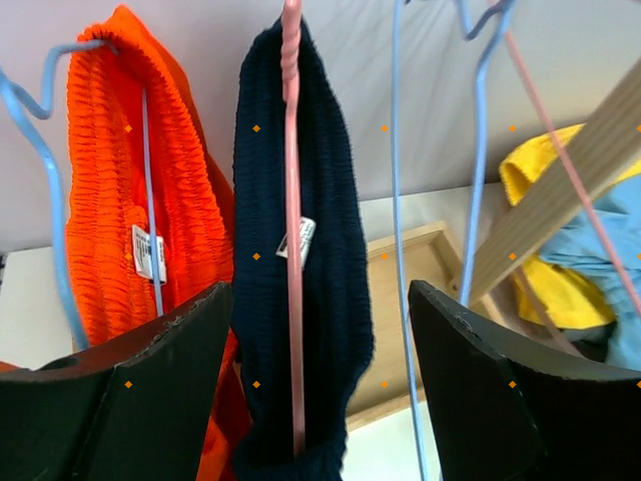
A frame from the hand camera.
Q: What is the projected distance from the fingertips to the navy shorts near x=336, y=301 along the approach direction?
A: 35 mm
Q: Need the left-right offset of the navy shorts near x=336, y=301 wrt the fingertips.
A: 9 mm to the right
